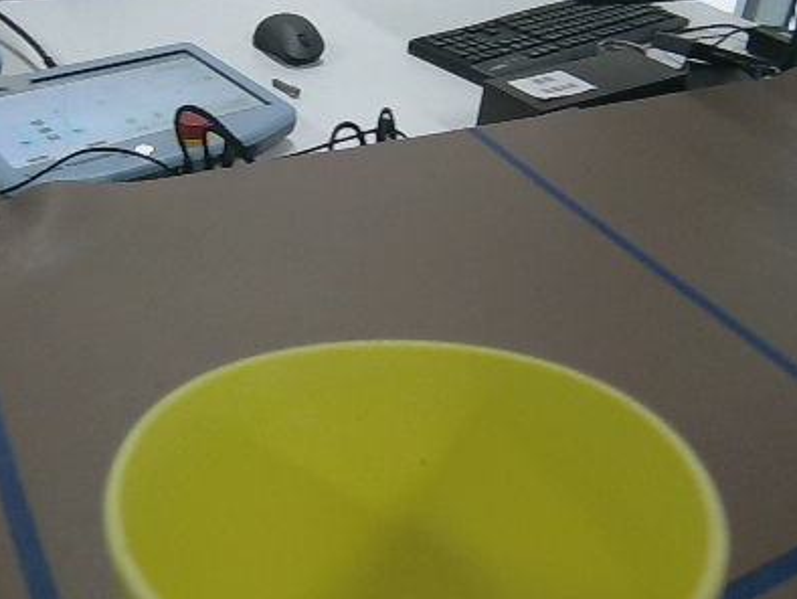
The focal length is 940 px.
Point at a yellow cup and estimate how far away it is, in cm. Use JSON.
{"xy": [367, 500], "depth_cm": 14.2}
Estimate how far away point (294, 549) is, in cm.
13.9
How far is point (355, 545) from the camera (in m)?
0.142
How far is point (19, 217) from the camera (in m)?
0.573
